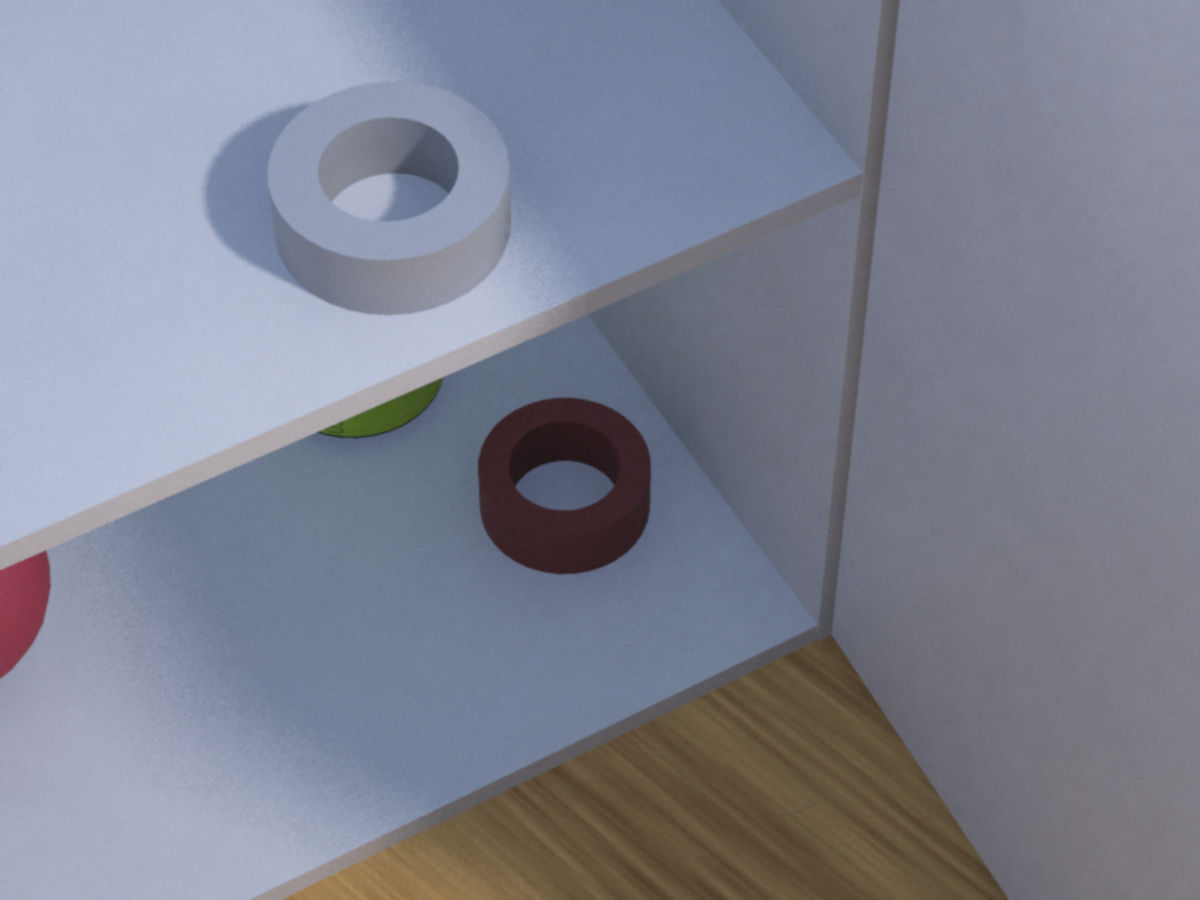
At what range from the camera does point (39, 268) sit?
2.351ft

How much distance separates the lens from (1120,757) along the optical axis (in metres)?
0.733

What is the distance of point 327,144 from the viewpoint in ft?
2.343

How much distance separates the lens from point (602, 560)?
894mm

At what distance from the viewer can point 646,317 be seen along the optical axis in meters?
0.908

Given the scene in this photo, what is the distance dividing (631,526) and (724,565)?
0.029m

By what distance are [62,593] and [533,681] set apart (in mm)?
138

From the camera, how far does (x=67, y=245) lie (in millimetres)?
721

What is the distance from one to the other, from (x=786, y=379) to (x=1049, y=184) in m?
0.183

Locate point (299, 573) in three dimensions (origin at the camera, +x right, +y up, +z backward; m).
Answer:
(-0.086, -0.035, -0.895)

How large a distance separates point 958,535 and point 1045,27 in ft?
0.582

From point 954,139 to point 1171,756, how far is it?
0.484ft

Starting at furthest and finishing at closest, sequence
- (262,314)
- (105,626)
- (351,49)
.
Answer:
1. (105,626)
2. (351,49)
3. (262,314)

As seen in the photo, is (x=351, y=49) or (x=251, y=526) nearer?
(x=351, y=49)

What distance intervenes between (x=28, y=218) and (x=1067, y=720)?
274 mm

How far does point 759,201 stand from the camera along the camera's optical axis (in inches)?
28.71

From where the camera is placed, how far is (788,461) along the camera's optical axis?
0.853 meters

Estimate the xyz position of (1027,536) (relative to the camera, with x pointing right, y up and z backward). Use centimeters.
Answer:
(10.0, -2.0, -73.5)

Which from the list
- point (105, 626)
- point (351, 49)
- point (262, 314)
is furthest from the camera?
point (105, 626)

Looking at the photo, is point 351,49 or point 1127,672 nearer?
point 1127,672

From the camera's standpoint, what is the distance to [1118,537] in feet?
2.262

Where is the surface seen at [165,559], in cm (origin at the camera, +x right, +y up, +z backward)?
(-12.5, -3.1, -89.8)

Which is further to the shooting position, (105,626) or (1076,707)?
(105,626)
